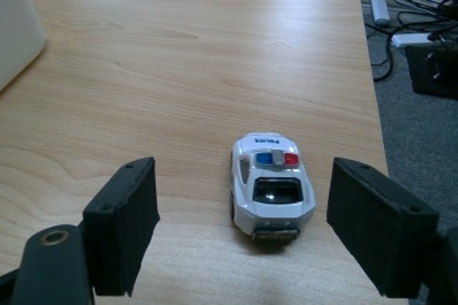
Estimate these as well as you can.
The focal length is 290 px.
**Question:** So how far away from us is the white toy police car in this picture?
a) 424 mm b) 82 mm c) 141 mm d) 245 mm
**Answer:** c

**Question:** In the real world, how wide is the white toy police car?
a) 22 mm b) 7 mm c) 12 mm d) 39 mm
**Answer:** d

